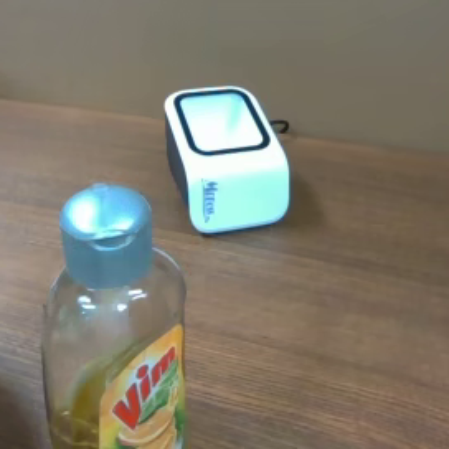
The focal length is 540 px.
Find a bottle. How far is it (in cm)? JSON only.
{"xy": [113, 330], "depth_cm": 18.5}
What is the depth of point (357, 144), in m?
0.619
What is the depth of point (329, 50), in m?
0.586
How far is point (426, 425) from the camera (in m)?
0.291
